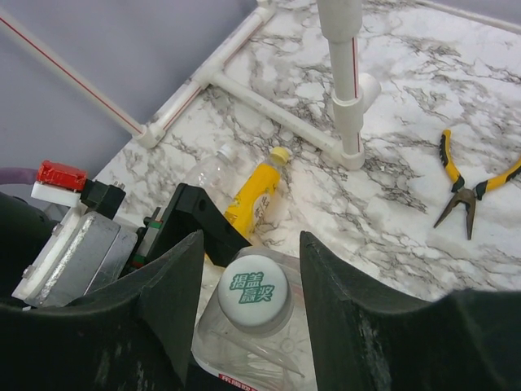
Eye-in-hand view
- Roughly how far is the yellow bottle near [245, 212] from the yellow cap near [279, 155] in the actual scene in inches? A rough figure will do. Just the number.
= 5
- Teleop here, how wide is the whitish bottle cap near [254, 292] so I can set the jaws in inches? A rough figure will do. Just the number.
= 1
